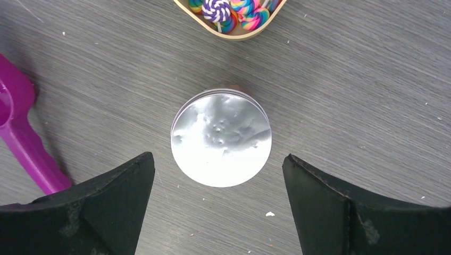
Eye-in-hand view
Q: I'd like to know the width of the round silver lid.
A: Around 3 inches
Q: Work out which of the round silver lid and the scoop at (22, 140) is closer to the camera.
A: The round silver lid
